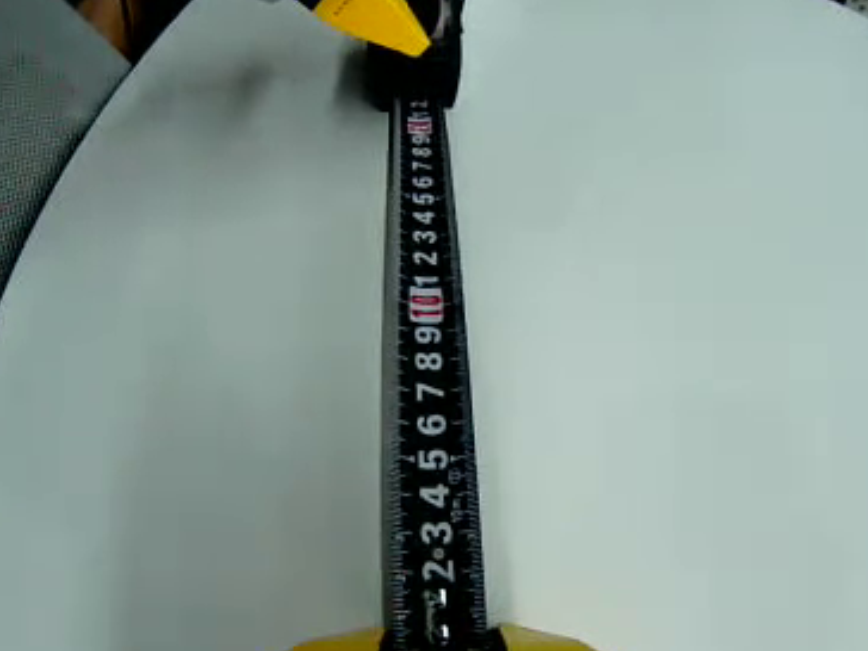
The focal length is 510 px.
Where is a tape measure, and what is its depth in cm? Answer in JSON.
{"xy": [437, 592], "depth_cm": 11.6}
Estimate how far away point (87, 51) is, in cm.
25.6
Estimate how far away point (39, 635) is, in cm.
12.7
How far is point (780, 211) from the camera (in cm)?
18.8
